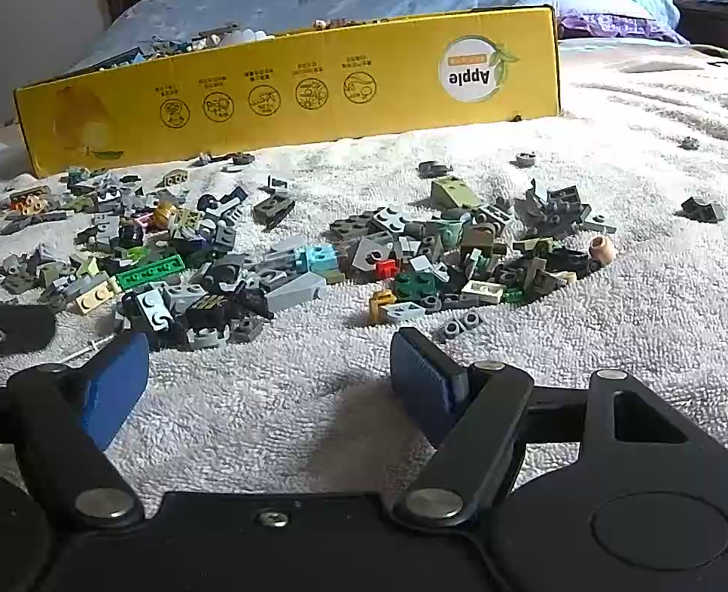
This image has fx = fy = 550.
Q: Tell me the distance between the camera and point <20, 386>. I need it in inches.
A: approximately 3.3 inches
Q: Tell me the distance between the camera and point <251, 161>. I need it in inches.
A: approximately 16.2 inches
Q: Tell me the distance between the camera and point <248, 212>. I need it in inches.
A: approximately 12.2 inches
Q: Tell me the distance between the camera and point <217, 231>. I need it in inches.
A: approximately 11.2 inches
Q: Tell me the distance between the camera and point <646, 267>. I need it in inches.
A: approximately 8.0 inches
